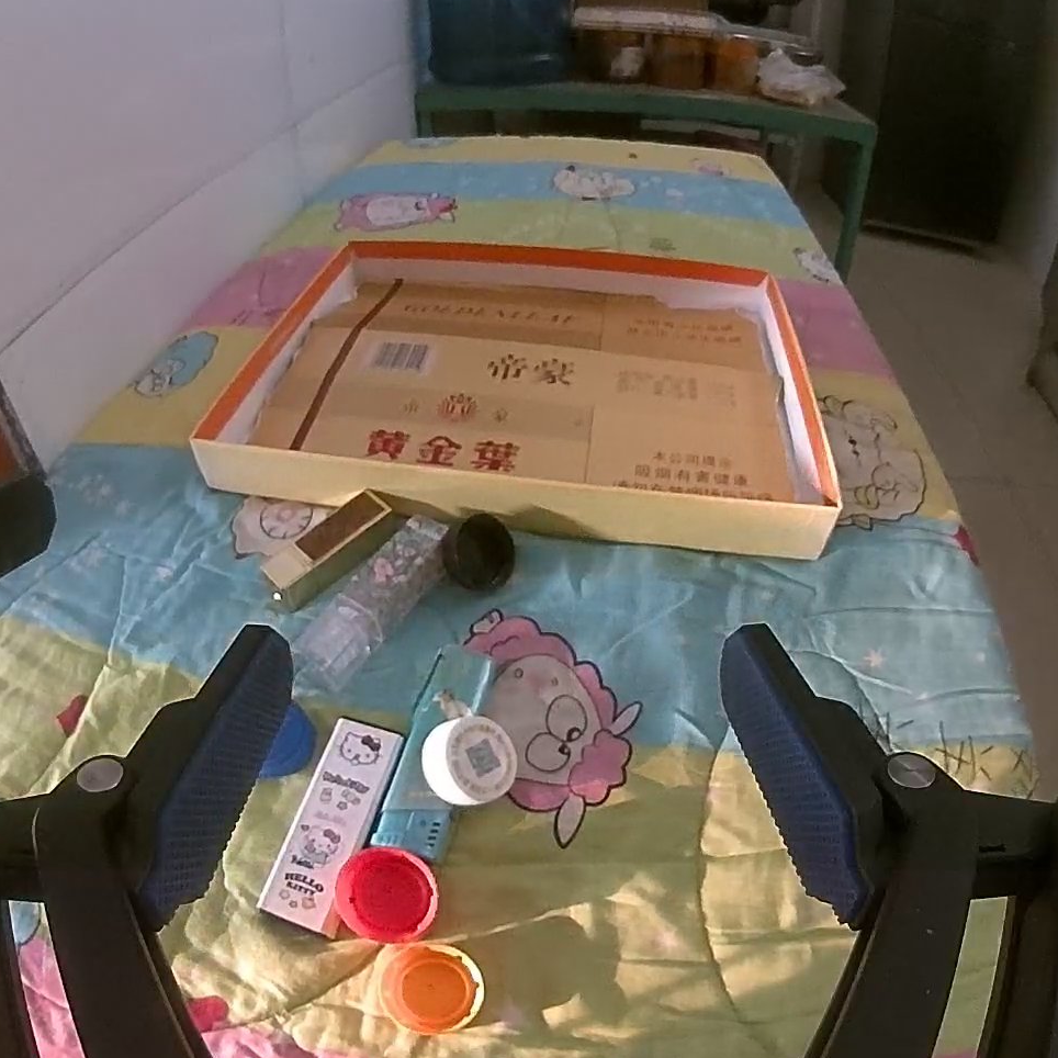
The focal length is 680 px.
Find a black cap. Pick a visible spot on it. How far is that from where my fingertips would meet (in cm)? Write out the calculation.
Where the fingertips would meet: pixel (516, 639), depth ≈ 12.9 cm
Black cap: pixel (477, 551), depth ≈ 26.8 cm
Forward = object depth - fingertip depth = 26.8 - 12.9 = 13.9 cm
Right of the fingertips ≈ -1.4 cm
Down from the fingertips ≈ 0.3 cm
Total distance = sqrt(forward^2 + right^2 + down^2) = sqrt(13.9^2 + (-1.4)^2 + 0.3^2) = 14.0 cm
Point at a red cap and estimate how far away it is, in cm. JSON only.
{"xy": [386, 892], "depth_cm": 16.6}
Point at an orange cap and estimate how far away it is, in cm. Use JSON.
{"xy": [428, 987], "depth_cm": 15.3}
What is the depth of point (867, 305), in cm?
153.7
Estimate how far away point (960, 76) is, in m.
1.513
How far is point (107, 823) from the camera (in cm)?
6.1
